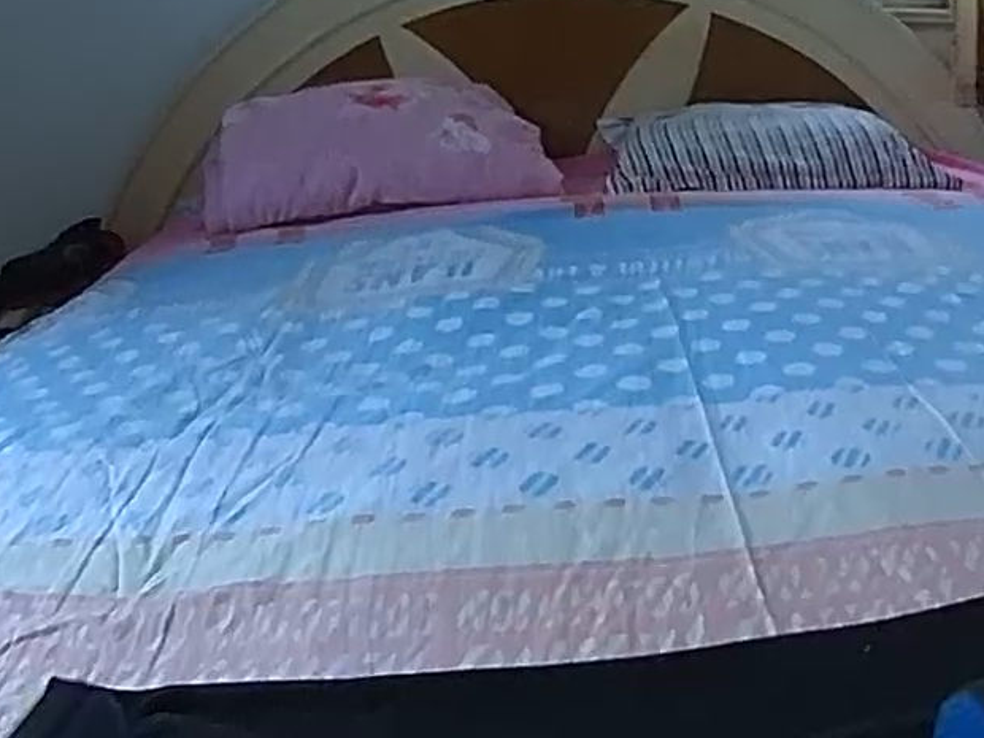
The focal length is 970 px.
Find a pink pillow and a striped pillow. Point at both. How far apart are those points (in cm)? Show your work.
Pink pillow: pixel (380, 156), depth ~ 154.2 cm
Striped pillow: pixel (776, 148), depth ~ 165.3 cm
Offset across the image ~ 69.0 cm
Depth offset = 165.3 - 154.2 = 11.1 cm
Total distance = sqrt(offset across the image**2 + depth offset**2) = sqrt(69.0**2 + 11.1**2) = 69.9 cm
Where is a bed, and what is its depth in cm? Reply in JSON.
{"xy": [554, 410], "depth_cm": 78.5}
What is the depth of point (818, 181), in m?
1.606
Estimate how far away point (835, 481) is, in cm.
63.8
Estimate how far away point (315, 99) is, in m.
1.610
